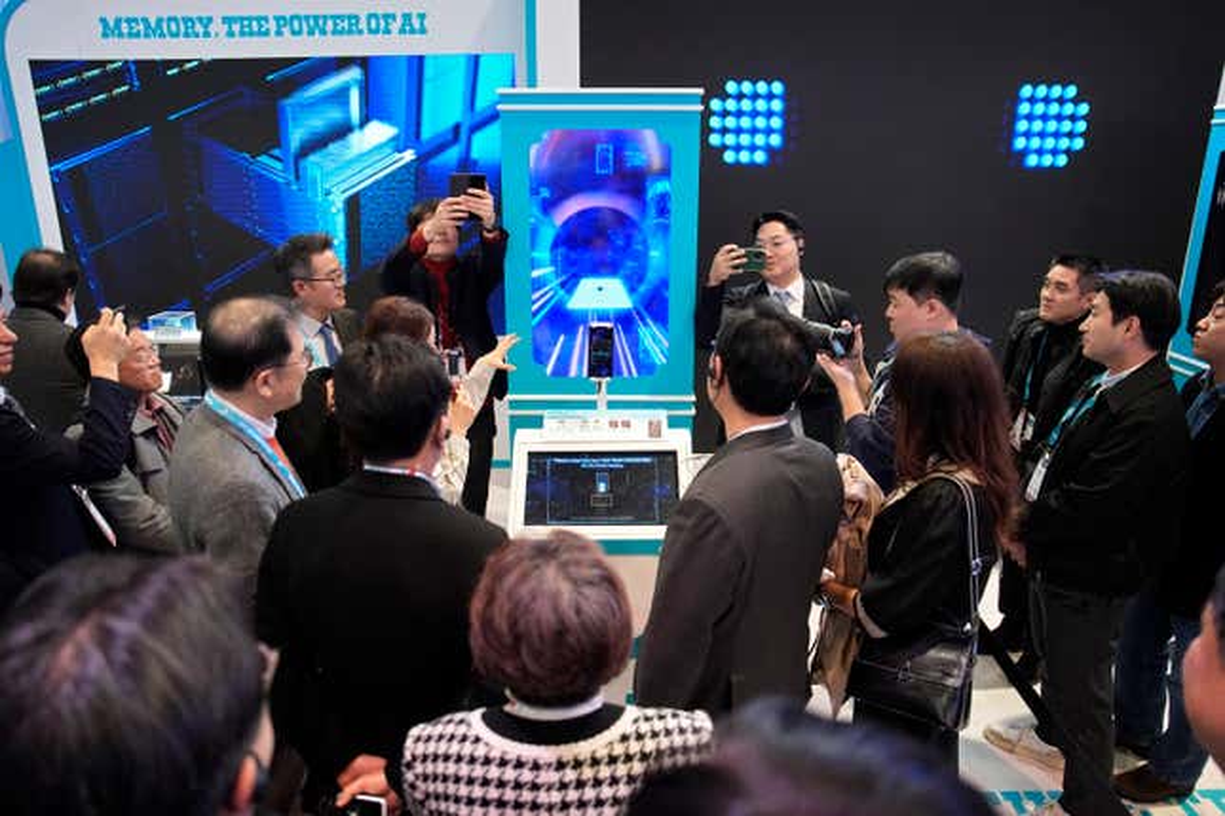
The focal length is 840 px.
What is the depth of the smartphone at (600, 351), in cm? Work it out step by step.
Edge pixels: (601, 322), (599, 379)
Physical size across the view ≈ 21.4 cm
Size in the image = √((601 - 599)² + (379 - 322)²) = 57 px
Distance = focal length × physical size / size in the image = 840 × 21.4 / 57 = 315.4 cm
